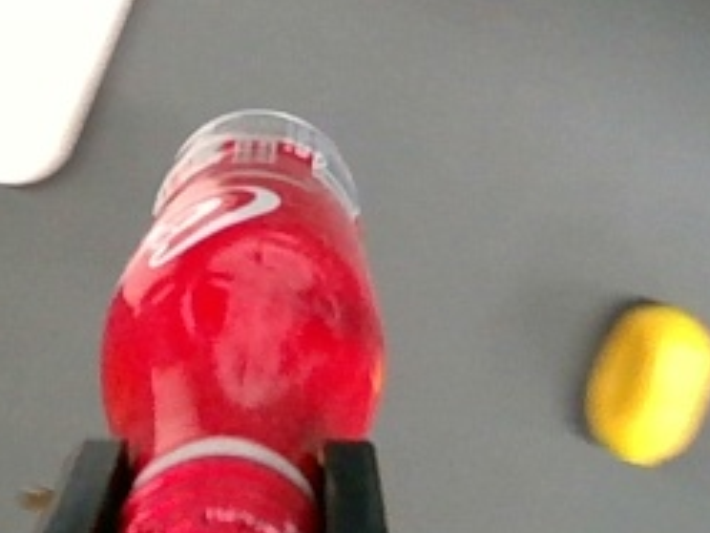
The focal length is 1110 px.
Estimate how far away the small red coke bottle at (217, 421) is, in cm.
16.6
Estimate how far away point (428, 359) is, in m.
0.585
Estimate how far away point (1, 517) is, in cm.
60.7
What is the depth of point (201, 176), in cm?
20.7
